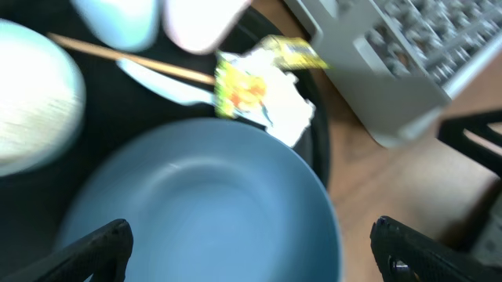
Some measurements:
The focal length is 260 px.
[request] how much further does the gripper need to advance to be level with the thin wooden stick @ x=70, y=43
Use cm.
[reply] 18.5 centimetres.
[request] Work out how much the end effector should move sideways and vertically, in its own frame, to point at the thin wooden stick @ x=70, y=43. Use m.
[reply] 0.172 metres left; 0.050 metres up.
